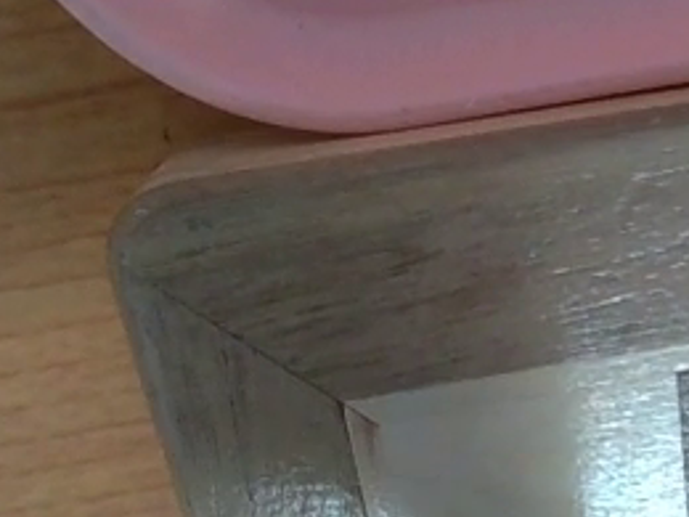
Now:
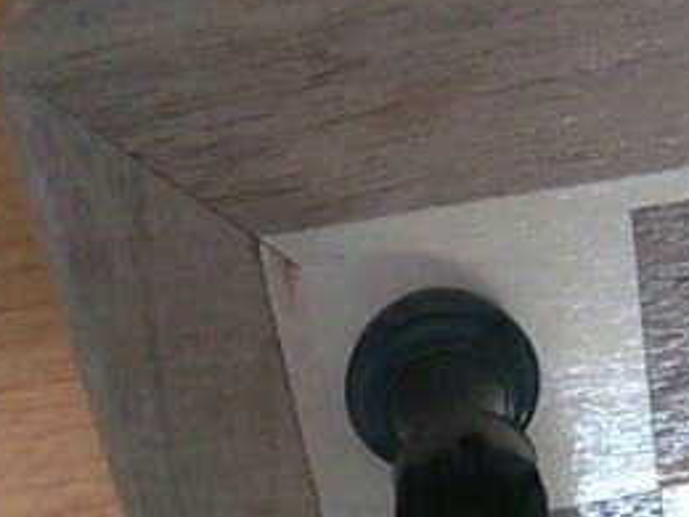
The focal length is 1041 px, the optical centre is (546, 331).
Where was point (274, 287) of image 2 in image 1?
[356, 445]
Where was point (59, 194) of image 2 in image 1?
[170, 369]
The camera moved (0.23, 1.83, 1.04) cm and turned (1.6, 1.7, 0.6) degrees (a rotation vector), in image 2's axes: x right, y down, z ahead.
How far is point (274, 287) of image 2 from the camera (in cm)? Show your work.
In image 1: (356, 445)
Lens distortion: small
With the camera's turn undone = (356, 445) rotated by (-1.6, -1.7, -0.6) degrees = (325, 477)
Disparity in y = 477 − 287 = 190 px
Pixels from centre = 477 − 331 = 146 px
Depth = (focal length × move down − pixels from centre × move ahead) / disparity = (1041 × 1.83 − 146 × 1.04) / 190 = (1905.03 − 151.84) / 190 = 1753.19 / 190 = 9.2 cm
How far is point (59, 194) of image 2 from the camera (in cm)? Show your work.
In image 1: (170, 369)
Lens distortion: small
With the camera's turn undone = (170, 369) rotated by (-1.6, -1.7, -0.6) degrees = (135, 403)
Disparity in y = 403 − 194 = 209 px
Pixels from centre = 403 − 331 = 72 px
Depth = (focal length × move down − pixels from centre × move ahead) / disparity = (1041 × 1.83 − 72 × 1.04) / 209 = (1905.03 − 74.88) / 209 = 1830.15 / 209 = 8.8 cm
